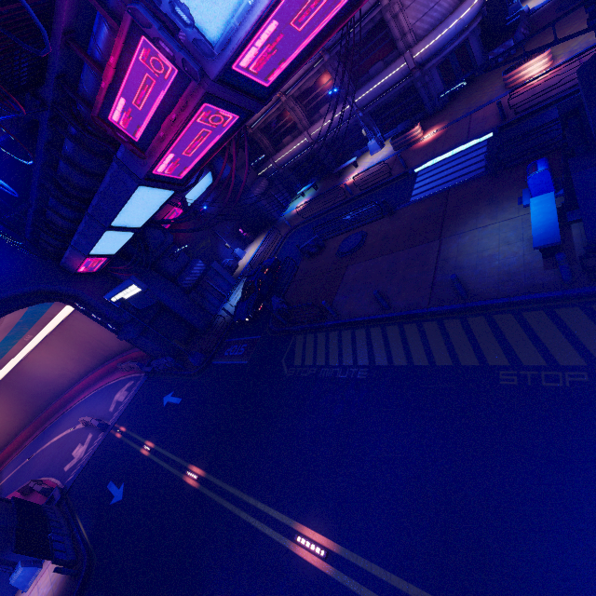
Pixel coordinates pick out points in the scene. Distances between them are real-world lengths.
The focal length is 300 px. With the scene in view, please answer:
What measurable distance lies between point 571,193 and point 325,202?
1830cm

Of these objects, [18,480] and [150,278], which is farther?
[18,480]

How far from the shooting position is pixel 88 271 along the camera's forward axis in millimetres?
21062

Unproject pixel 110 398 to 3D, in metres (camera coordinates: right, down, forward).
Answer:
(-18.64, 9.95, 29.61)

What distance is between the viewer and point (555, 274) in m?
8.66

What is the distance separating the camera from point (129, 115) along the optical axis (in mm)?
7758

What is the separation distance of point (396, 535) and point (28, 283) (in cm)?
2403

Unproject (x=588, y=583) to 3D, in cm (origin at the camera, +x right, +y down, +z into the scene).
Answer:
(491, 483, 504)

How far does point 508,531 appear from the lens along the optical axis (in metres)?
6.04

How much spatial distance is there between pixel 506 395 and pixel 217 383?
47.5 ft

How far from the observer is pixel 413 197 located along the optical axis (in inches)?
673

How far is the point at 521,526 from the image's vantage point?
5.97 metres

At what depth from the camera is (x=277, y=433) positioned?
1189 cm

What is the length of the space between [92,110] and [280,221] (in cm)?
2351

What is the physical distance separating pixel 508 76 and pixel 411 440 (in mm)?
21107

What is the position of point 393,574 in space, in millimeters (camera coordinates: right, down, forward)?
(2167, 6269, 6766)

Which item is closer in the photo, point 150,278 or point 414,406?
point 414,406

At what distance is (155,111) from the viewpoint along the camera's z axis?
744cm

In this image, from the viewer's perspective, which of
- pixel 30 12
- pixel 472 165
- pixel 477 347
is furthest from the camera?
pixel 472 165

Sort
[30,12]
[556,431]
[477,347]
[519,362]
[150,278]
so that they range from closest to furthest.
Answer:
[30,12] → [556,431] → [519,362] → [477,347] → [150,278]

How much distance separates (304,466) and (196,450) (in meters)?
7.22

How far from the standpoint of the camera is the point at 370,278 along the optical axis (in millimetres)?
14328

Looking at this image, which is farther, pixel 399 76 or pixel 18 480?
pixel 18 480
